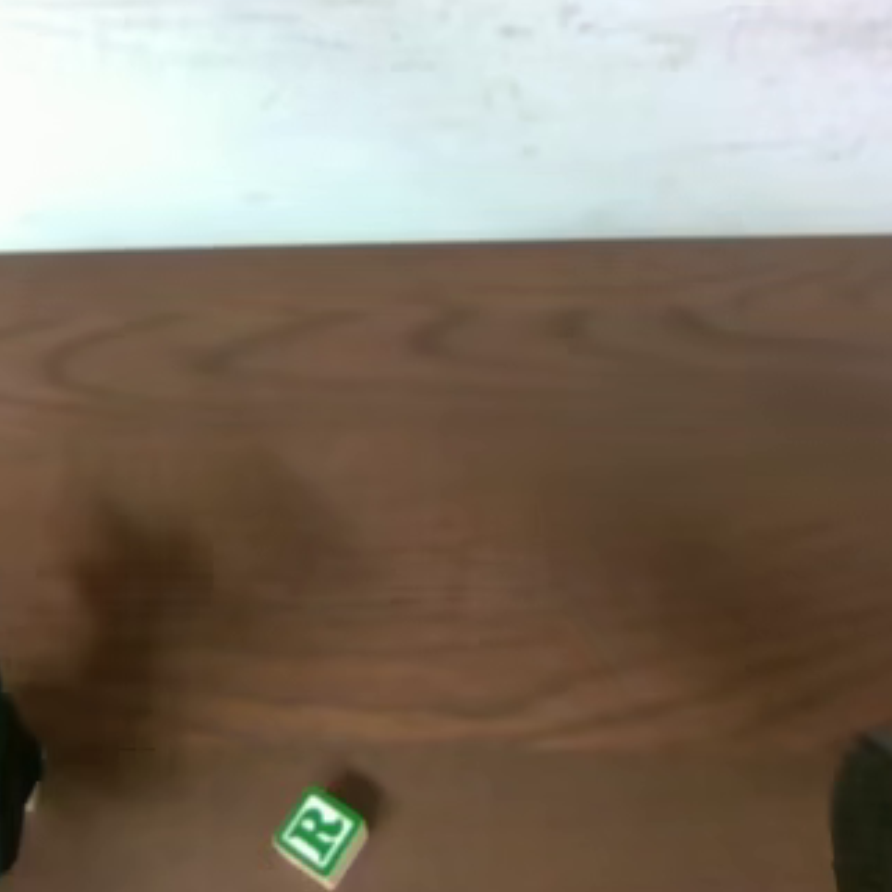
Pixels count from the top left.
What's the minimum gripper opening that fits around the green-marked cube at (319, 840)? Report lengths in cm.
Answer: 3 cm
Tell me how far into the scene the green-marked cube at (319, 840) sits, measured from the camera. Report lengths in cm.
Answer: 39 cm
